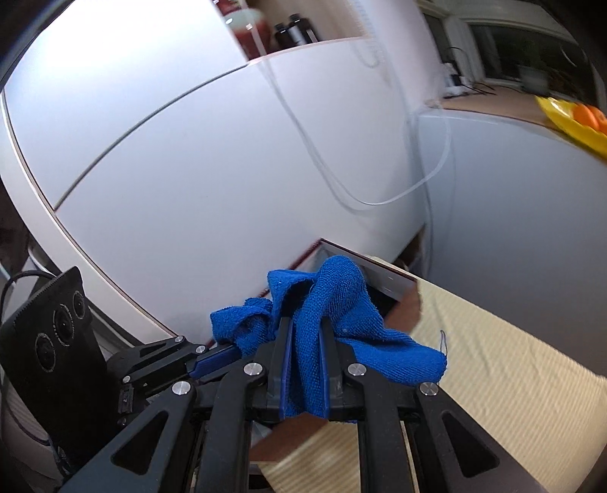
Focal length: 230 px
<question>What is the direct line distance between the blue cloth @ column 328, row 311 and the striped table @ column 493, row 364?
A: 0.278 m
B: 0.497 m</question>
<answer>A</answer>
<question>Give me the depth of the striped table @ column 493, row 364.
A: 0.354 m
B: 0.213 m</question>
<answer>B</answer>
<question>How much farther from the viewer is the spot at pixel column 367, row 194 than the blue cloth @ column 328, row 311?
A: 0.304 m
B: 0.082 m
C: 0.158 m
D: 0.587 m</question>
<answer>A</answer>
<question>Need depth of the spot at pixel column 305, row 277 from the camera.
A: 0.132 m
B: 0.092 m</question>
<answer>A</answer>
